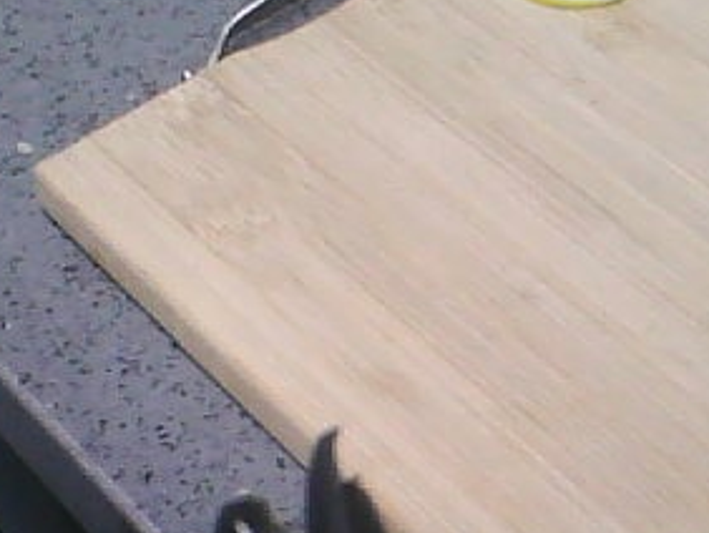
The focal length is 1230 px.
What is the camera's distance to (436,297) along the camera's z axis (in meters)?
0.34

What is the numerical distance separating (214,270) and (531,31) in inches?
5.82

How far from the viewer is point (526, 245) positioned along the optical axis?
0.36 meters

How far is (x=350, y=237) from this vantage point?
354 millimetres

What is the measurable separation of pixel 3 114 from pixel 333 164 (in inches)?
4.23

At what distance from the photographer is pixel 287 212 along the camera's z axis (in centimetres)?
35.6

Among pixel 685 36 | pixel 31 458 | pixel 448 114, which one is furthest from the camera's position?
pixel 685 36

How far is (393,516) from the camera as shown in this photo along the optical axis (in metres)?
0.30

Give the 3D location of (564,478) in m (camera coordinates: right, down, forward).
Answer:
(0.052, 0.053, 0.314)

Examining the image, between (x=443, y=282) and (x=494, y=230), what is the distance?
2.6cm

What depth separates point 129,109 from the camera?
0.39m

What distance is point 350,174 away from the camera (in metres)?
0.37

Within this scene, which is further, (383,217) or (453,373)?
(383,217)

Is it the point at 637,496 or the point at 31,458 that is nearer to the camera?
the point at 637,496

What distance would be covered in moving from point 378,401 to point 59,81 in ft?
0.52

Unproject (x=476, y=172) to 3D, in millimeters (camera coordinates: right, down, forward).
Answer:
(37, -28, 375)

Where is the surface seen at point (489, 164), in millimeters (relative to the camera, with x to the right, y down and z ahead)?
(41, -31, 378)

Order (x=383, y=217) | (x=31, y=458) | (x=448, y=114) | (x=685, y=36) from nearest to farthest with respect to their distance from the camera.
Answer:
(x=31, y=458) < (x=383, y=217) < (x=448, y=114) < (x=685, y=36)

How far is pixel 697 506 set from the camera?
1.031ft

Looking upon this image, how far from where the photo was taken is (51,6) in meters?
0.42

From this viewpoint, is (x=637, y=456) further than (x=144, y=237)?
No

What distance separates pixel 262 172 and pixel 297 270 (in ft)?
0.12

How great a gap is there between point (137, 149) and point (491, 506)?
0.482 feet
